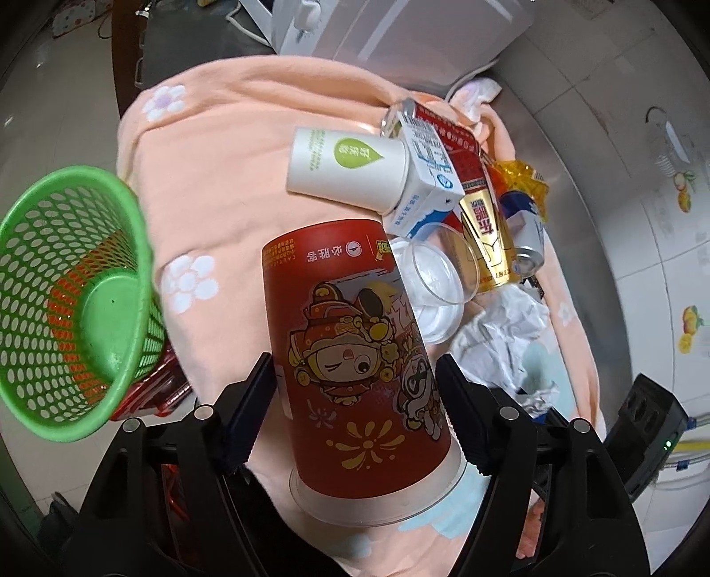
1. From where the camera stands, is the silver can near (x=528, y=244) or the peach blanket near (x=213, y=178) closer?
The peach blanket
2. From where the camera stands, is the red paper cup near (x=355, y=355) or the white paper cup near (x=349, y=167) closer?
The red paper cup
3. From where the camera stands, is the point at (x=438, y=325) or the blue-and-white milk carton near (x=428, y=178) closer?
The blue-and-white milk carton near (x=428, y=178)
4. From where the camera stands, is the gold-and-red bottle near (x=484, y=222) or the point at (x=168, y=286) closer?
The point at (x=168, y=286)
5. From where the camera stands, is the point at (x=538, y=104) or the point at (x=154, y=271) closer?
The point at (x=154, y=271)
6. From where the camera stands, is the point at (x=259, y=102) or the point at (x=542, y=380) closer?
The point at (x=259, y=102)
7. How far from the peach blanket near (x=213, y=178) is the point at (x=259, y=102)? [millimetres]
107 mm
